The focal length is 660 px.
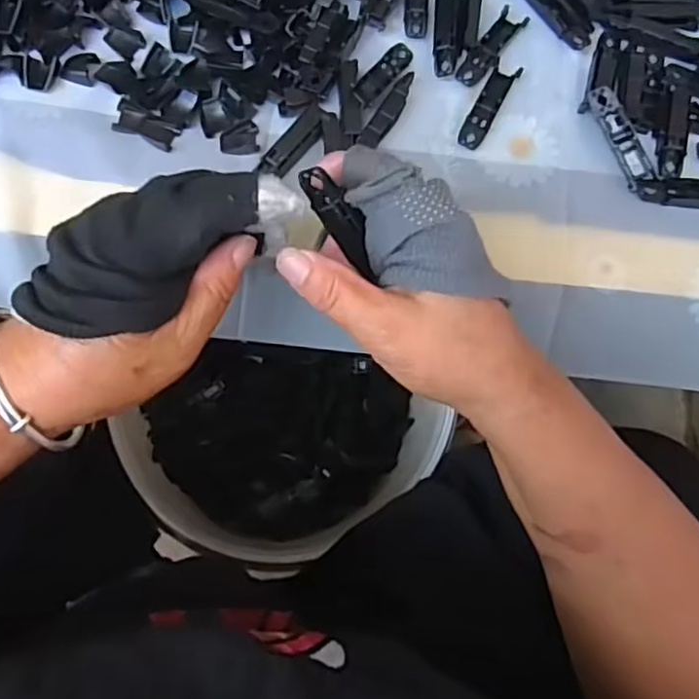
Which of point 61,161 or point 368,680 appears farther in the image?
point 61,161

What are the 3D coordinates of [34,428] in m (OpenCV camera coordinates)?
(-0.123, 0.026, 0.263)

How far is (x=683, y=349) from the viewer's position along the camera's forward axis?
1.277 feet

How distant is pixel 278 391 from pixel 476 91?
343 millimetres

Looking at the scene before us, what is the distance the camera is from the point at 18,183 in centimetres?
35.9

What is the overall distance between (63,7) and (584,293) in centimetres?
35.9

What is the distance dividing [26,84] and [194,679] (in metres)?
0.325

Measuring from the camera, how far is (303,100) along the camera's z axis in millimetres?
371

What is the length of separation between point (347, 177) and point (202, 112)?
0.139 m

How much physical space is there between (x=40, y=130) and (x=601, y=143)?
334 mm

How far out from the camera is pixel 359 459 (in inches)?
25.94

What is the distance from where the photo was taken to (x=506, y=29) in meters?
0.392

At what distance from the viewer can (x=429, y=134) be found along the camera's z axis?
387 mm

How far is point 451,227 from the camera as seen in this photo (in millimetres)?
265

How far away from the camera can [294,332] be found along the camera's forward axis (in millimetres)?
386

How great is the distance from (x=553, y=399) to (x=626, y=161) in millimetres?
177

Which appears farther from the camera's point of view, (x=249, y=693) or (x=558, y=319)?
(x=558, y=319)

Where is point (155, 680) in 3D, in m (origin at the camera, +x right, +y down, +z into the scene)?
(-0.068, 0.108, 0.255)

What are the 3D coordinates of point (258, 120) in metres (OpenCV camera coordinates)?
(-0.056, -0.143, 0.380)

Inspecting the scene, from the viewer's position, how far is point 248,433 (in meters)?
0.619
